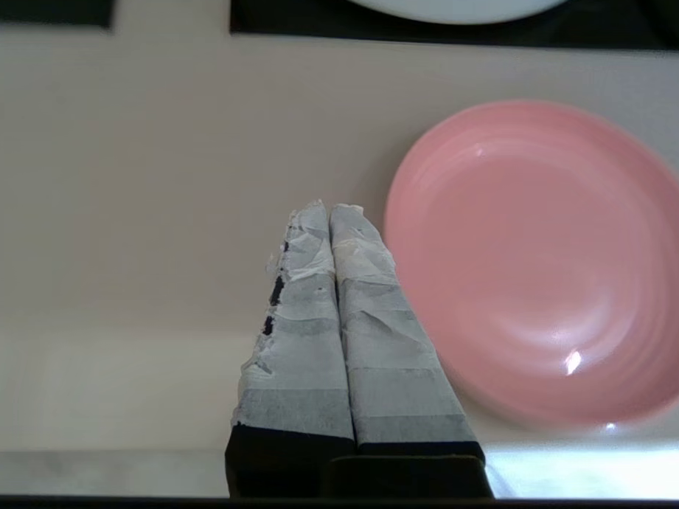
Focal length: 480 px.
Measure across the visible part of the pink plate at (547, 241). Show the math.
Real span ≈ 19.6 cm
Edge pixels: (476, 107), (640, 417)
Span in pixels = √((640 - 476)² + (417 - 107)²) = 351 px
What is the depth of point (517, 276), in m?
0.289
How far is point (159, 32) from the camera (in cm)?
34.0
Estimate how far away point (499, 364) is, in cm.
26.5
